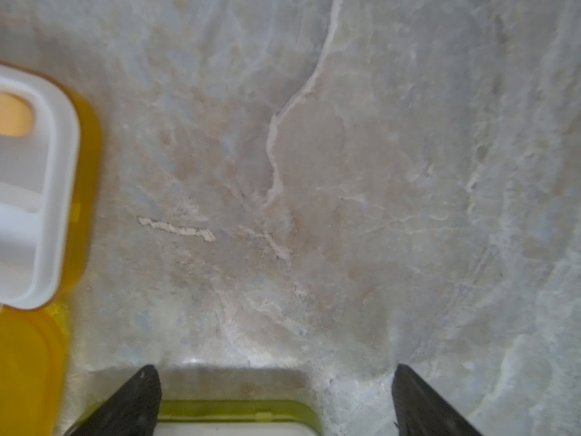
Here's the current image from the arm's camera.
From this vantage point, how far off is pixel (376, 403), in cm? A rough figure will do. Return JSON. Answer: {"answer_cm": 11}
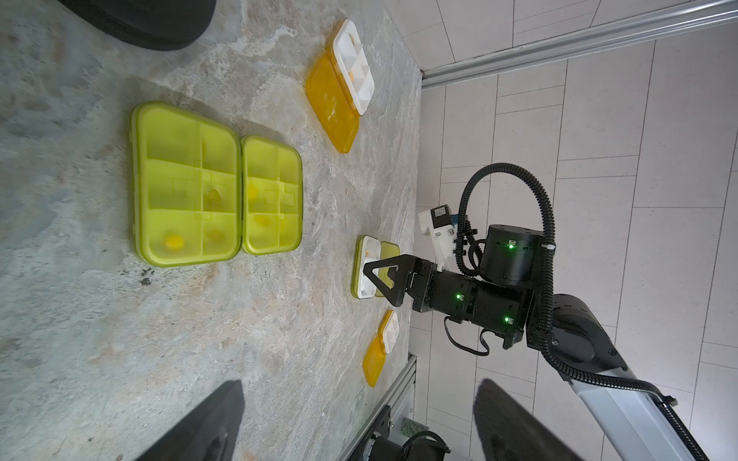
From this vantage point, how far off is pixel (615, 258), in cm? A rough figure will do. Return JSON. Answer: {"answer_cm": 51}
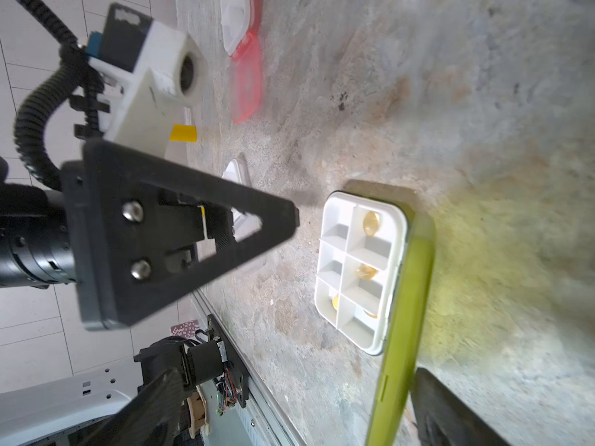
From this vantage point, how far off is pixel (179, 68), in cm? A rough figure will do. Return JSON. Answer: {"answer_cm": 15}
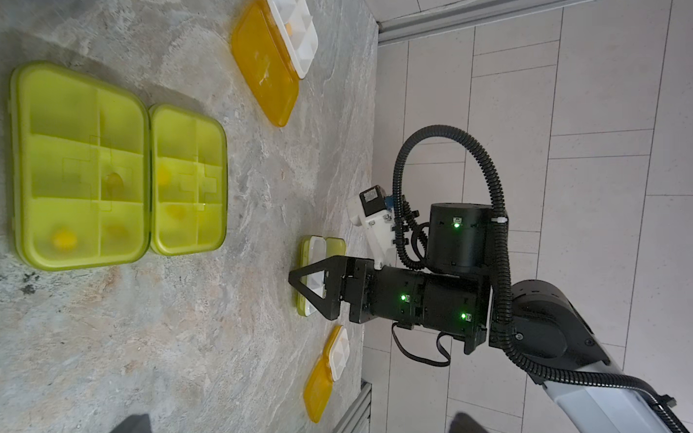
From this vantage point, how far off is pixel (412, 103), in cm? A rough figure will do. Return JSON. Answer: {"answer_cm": 69}
